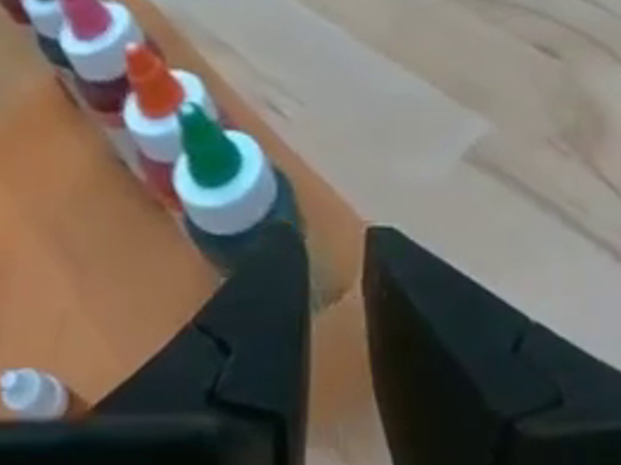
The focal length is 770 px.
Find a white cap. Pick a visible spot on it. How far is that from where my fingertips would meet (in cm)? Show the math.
Where the fingertips would meet: pixel (336, 253), depth ≈ 10.9 cm
White cap: pixel (223, 209), depth ≈ 21.3 cm
Forward = object depth - fingertip depth = 21.3 - 10.9 = 10.4 cm
Right of the fingertips ≈ -2.1 cm
Down from the fingertips ≈ 0.6 cm
Straight-line distance = √(forward² + right² + down²) = √(10.4² + (-2.1)² + 0.6²) = 10.6 cm
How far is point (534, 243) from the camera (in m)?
0.285
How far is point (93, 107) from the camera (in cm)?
29.2
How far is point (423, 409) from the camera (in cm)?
7.9
